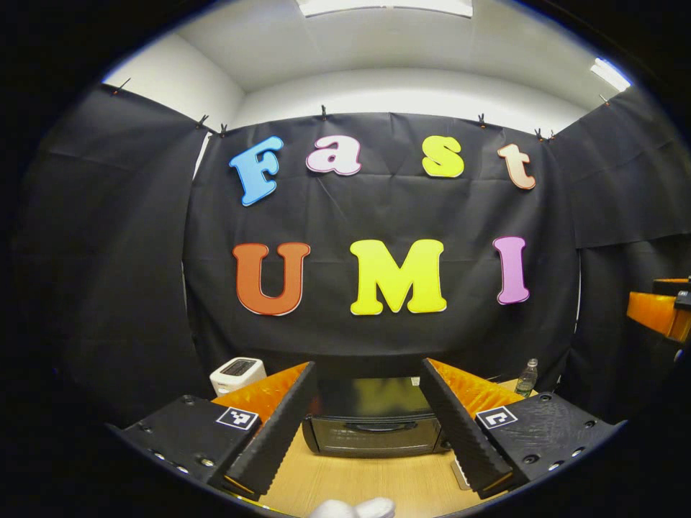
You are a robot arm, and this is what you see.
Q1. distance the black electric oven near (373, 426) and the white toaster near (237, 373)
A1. Measured in 3D, the distance from the black electric oven near (373, 426) to the white toaster near (237, 373) is 42.2 centimeters.

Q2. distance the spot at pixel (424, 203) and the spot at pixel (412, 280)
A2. Measured in 3D, the distance from the spot at pixel (424, 203) to the spot at pixel (412, 280) is 34.2 centimeters.

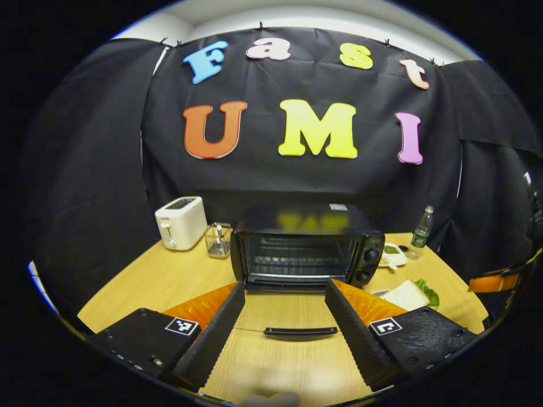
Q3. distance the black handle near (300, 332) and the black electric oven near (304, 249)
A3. Measured in 3D, the distance from the black handle near (300, 332) to the black electric oven near (304, 249) is 28.1 centimeters.

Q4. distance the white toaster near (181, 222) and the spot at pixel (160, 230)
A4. Measured in 3D, the distance from the white toaster near (181, 222) to the spot at pixel (160, 230) is 9.2 centimeters.

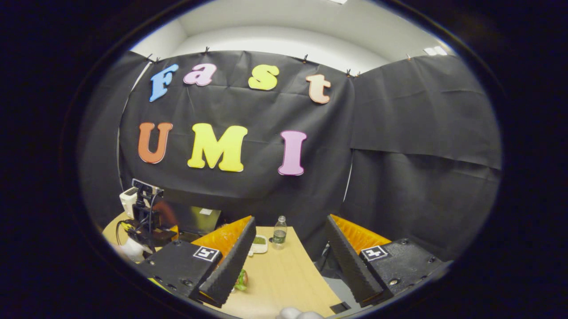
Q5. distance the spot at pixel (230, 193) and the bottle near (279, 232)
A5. Measured in 3D, the distance from the spot at pixel (230, 193) to the bottle near (279, 232) is 40.7 centimeters.

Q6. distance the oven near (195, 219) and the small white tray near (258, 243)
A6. Measured in 3D, the distance from the oven near (195, 219) to the small white tray near (258, 243) is 32.4 centimeters.

